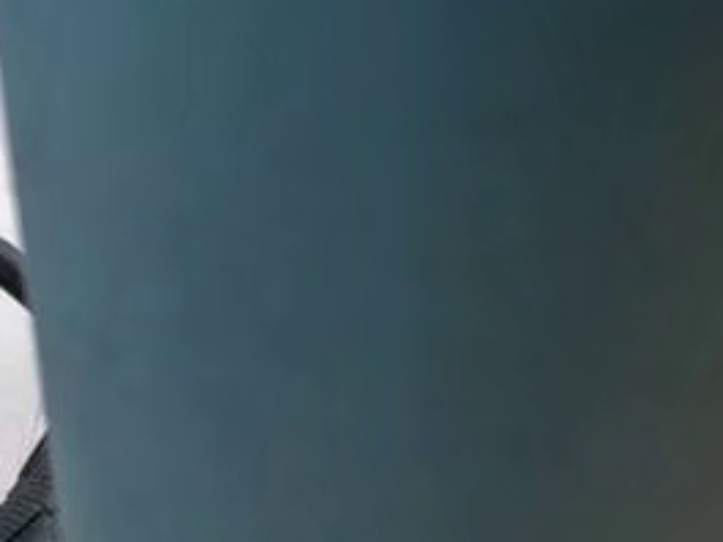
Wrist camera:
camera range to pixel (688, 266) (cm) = 4.4
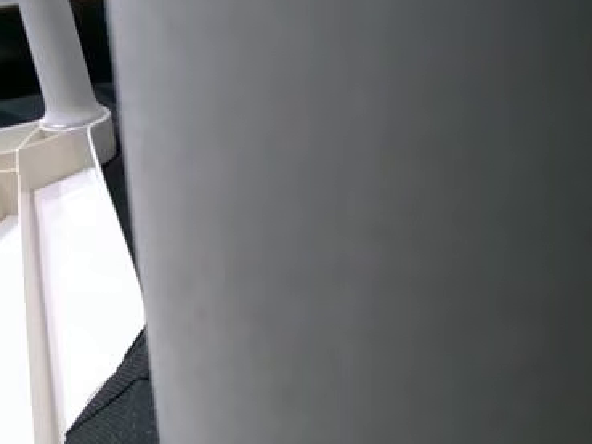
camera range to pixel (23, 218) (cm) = 34.2
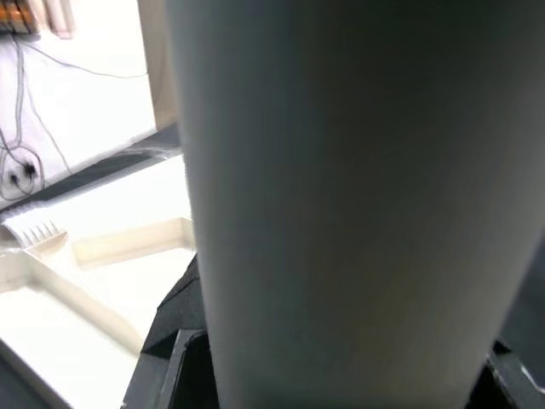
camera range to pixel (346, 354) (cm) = 5.3
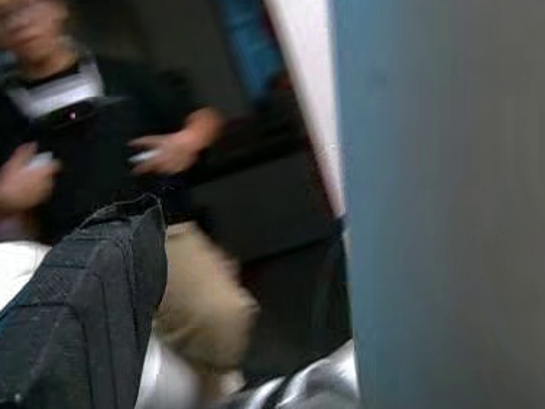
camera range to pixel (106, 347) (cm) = 8.1
